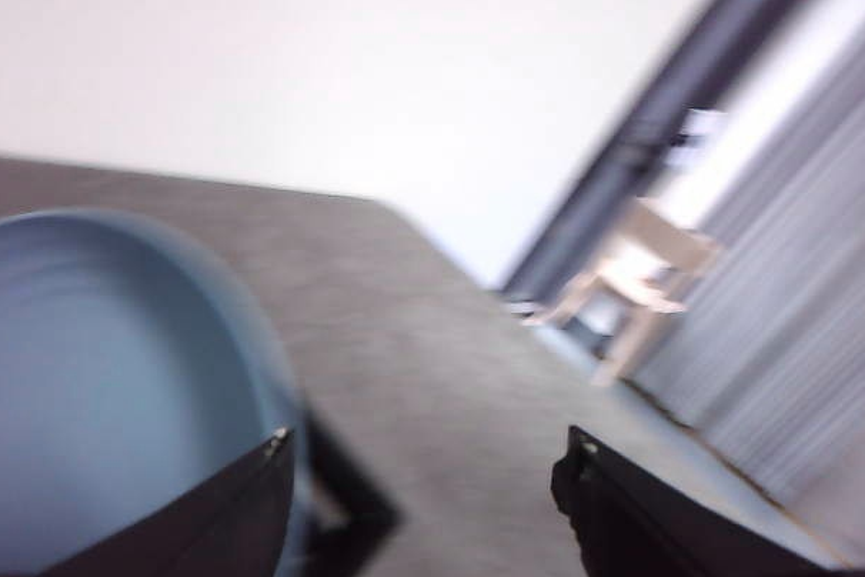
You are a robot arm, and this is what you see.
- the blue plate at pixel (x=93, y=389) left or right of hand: Left.
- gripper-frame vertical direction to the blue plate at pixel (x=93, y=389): Down.
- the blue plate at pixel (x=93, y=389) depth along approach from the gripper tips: 10.1cm.
